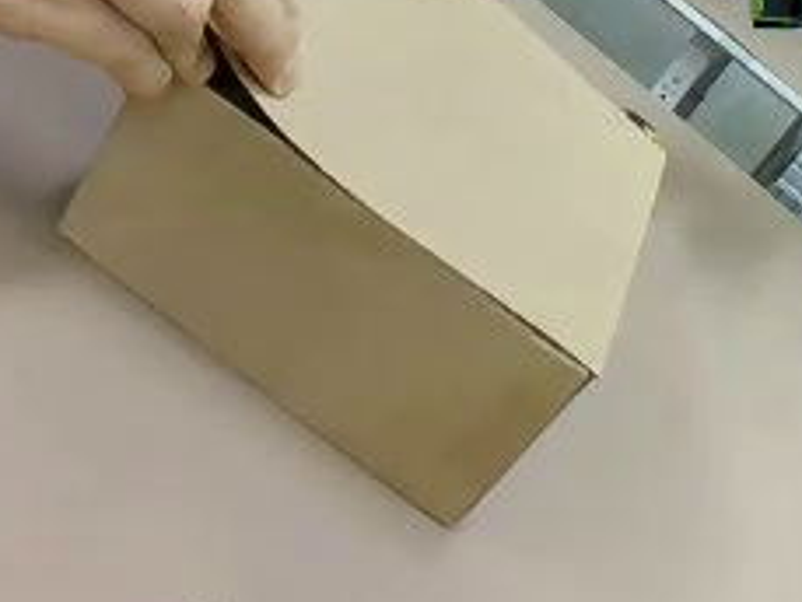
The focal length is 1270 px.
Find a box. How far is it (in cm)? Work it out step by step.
Location: (397, 243)
Endpoints: (228, 78), (599, 365)
Size in pixels = sqrt((599 - 228)^2 + (365 - 78)^2) = 469 px
Real size: about 15.4 cm
Depth = focal length * real size / size in pixels = 1270 * 15.4 / 469 = 41.7 cm
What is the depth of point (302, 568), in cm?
39.0
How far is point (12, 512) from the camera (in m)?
0.336
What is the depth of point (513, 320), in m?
0.408
